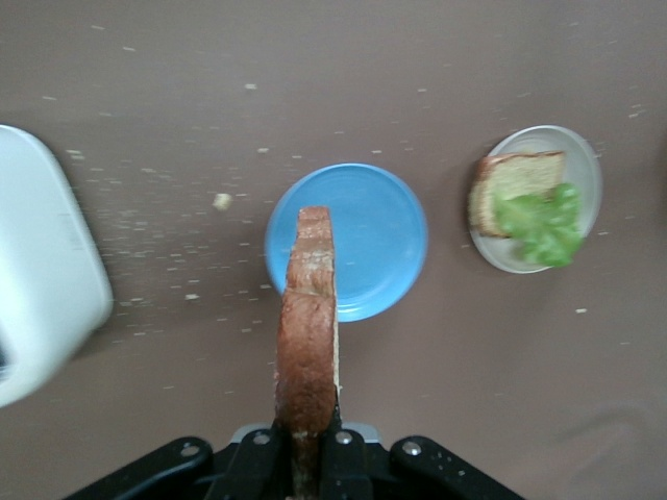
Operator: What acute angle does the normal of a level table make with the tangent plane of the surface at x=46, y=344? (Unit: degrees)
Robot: 17°
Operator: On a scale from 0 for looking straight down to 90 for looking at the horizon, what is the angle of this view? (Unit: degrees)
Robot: 19°
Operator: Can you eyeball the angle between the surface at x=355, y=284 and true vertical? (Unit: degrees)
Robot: 87°
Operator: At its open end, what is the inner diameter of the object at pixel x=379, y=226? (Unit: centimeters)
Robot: 18.6 cm
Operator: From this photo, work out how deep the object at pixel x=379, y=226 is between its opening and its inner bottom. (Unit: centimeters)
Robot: 2.0 cm
